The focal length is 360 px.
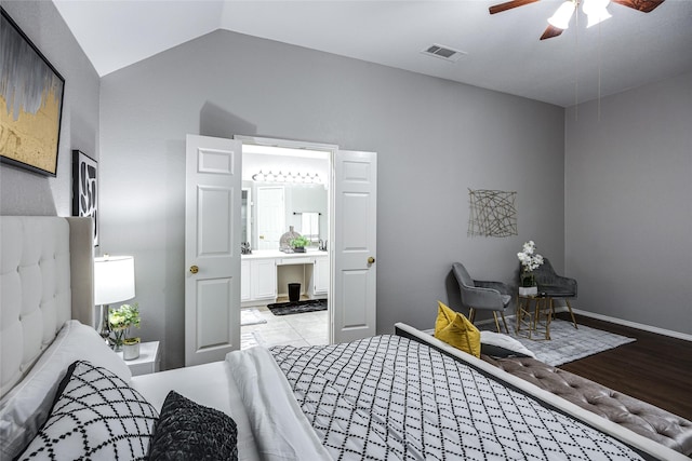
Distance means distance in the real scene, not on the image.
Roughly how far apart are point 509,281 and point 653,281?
161 centimetres

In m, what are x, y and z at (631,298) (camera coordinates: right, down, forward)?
(3.67, 0.87, 4.59)

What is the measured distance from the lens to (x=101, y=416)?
911mm

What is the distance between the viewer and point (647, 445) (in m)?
1.22

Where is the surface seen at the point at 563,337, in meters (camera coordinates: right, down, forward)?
(2.52, 1.24, 4.14)

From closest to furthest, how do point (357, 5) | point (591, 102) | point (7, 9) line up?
point (7, 9)
point (357, 5)
point (591, 102)

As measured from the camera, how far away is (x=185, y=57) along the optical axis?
306cm

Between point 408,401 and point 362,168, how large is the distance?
8.68ft

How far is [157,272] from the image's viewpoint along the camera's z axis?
299 cm

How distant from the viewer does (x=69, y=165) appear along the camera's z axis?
202 centimetres

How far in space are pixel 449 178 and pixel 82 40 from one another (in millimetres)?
3671

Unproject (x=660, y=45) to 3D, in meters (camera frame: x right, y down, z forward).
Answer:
(3.03, -1.78, 3.46)

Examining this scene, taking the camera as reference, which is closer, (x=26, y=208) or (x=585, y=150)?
(x=26, y=208)

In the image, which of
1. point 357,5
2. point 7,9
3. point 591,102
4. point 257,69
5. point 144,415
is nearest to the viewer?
point 144,415

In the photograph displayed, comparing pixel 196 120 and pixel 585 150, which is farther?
pixel 585 150

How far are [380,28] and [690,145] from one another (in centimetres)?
380

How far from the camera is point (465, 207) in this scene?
453 centimetres

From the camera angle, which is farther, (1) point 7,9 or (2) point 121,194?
(2) point 121,194

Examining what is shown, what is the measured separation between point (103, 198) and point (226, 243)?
99 cm

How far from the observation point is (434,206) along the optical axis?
430 cm

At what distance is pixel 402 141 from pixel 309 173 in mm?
2384

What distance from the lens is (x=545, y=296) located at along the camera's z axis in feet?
13.6

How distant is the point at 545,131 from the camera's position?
5.15m
